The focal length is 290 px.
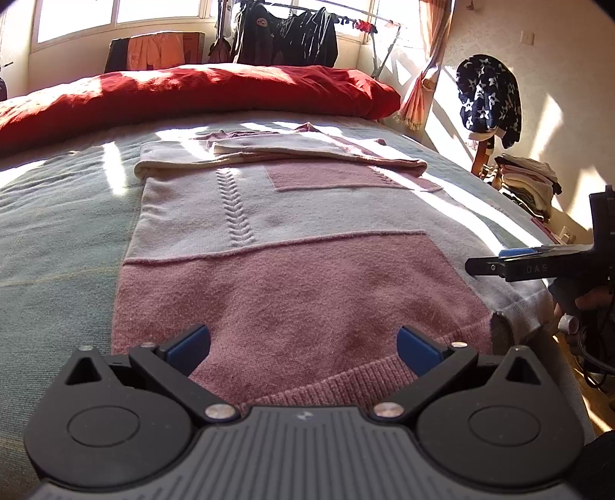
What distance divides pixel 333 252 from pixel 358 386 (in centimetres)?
12.0

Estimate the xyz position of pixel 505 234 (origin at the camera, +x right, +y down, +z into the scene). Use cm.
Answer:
(31.4, -3.9, 36.8)

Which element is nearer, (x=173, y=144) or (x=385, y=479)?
(x=385, y=479)

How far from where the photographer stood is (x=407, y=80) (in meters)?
1.913

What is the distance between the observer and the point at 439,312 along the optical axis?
20.4 centimetres

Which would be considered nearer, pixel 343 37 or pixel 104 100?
pixel 104 100

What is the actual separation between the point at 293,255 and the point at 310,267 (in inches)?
0.74

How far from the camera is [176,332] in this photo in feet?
0.530

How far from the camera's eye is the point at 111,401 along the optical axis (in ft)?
0.176

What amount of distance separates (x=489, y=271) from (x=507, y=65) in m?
1.737

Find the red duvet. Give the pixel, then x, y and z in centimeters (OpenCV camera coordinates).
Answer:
(192, 92), at (-29.7, -44.3, 62.6)

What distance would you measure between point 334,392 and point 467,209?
362 millimetres

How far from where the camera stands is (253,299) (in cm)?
19.0

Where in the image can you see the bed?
(58, 231)

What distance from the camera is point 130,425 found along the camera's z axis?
0.156 feet

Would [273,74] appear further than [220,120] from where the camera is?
Yes

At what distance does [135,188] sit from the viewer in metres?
0.304

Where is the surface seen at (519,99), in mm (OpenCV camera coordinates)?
(945, -705, 843)

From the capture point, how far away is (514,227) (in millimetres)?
398
